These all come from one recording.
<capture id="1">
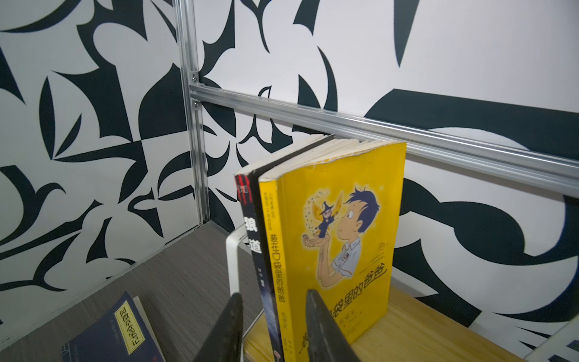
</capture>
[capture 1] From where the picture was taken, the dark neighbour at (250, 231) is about 0.153 meters away.
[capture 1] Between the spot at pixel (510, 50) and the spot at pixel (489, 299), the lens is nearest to the spot at pixel (510, 50).
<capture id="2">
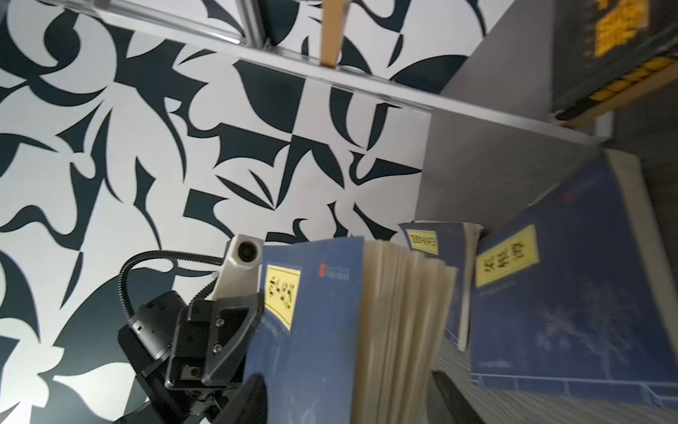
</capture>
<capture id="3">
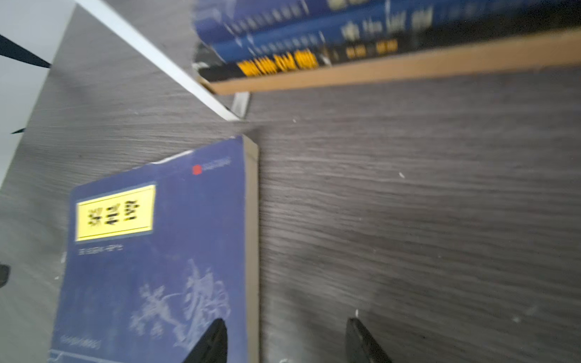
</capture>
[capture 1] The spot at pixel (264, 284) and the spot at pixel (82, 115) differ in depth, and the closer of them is the spot at pixel (264, 284).
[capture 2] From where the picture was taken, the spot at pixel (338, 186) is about 0.688 meters away.
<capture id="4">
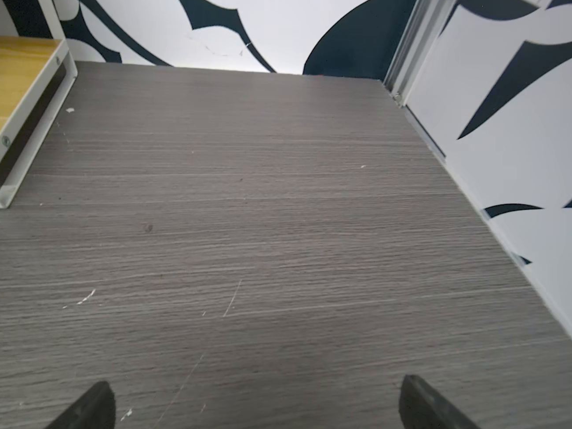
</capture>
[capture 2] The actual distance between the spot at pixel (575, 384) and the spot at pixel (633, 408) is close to 0.029 meters.
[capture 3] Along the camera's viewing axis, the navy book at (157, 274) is 0.146 meters out.
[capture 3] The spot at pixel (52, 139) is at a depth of 0.299 meters.
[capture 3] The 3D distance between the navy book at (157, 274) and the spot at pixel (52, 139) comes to 0.285 meters.
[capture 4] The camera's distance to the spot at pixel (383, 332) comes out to 0.205 meters.
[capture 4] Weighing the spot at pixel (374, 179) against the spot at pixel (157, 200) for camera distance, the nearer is the spot at pixel (157, 200).
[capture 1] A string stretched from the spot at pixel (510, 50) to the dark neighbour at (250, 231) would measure 0.337 meters.
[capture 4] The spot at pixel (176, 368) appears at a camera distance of 0.163 meters.
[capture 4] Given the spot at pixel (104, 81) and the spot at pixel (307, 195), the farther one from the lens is the spot at pixel (104, 81).
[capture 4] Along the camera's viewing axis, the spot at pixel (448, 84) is 0.433 meters out.
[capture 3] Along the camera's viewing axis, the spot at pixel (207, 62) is 0.117 meters out.
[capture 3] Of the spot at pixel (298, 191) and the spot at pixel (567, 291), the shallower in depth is the spot at pixel (567, 291).
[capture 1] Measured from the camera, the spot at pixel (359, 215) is 0.190 meters away.
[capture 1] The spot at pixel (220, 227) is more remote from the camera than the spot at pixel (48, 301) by 0.253 meters.
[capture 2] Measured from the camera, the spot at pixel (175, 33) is 0.207 meters away.
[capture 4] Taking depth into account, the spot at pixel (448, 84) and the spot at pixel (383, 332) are 0.367 meters apart.
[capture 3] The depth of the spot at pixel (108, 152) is 0.232 meters.
